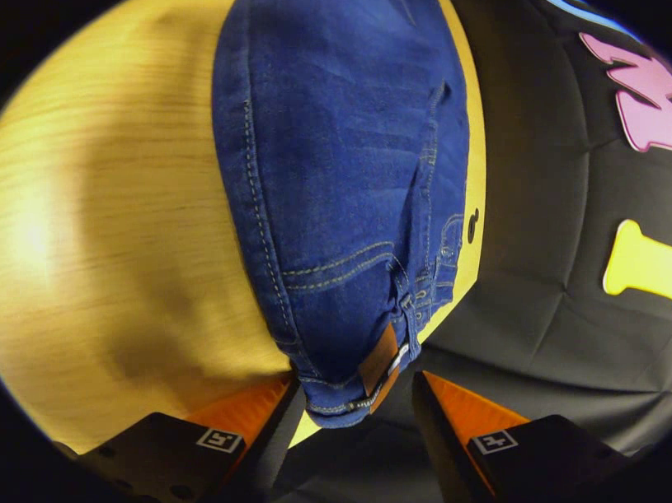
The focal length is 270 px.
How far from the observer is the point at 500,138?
43.5 cm

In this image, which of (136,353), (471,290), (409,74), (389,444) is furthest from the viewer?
(471,290)

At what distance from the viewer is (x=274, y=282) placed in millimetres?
97

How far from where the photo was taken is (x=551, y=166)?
0.369 m

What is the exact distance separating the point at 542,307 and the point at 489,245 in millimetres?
216

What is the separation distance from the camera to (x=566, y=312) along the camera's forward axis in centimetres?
41.0

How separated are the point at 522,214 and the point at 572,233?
0.124 metres

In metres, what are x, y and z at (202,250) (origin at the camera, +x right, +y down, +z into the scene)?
(-0.047, -0.001, 0.084)

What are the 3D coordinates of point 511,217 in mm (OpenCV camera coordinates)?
(376, -86, 474)

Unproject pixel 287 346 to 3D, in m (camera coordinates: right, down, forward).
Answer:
(-0.022, 0.047, 0.107)

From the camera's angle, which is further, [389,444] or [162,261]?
[389,444]

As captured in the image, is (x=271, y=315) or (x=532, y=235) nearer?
(x=271, y=315)

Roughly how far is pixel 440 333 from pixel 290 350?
2.379ft

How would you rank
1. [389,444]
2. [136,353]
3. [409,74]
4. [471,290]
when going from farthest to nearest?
1. [471,290]
2. [389,444]
3. [409,74]
4. [136,353]

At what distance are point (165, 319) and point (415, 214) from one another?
0.524 ft

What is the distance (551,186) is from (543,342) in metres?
0.419

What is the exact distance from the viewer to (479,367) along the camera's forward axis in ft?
1.958

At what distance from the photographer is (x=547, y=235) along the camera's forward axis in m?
0.420

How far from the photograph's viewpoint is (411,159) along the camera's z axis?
157 mm

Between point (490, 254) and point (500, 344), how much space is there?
28.5cm

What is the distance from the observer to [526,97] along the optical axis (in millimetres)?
348

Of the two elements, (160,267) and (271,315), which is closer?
(160,267)

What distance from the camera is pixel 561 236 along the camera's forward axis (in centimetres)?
39.3
